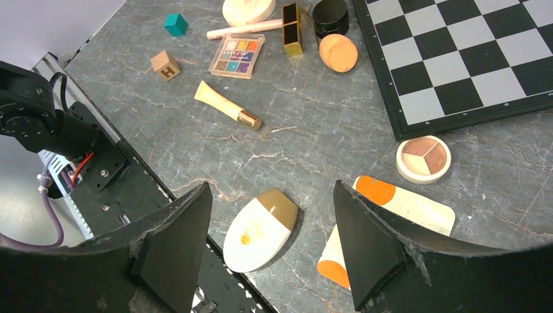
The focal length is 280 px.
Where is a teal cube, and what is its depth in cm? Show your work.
Pixel: (175, 25)
Opposite edges: (168, 15), (183, 34)
Apparent size = sqrt((183 - 168)^2 + (34 - 15)^2) = 24 px
Actual size ≈ 3.9 cm
Depth = focal length * actual size / apparent size = 280 * 3.9 / 24 = 45.5 cm
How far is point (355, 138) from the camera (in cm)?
32.5
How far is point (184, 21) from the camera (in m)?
0.48
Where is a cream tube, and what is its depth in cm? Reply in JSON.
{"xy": [208, 96], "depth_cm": 40.2}
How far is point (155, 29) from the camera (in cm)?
51.8
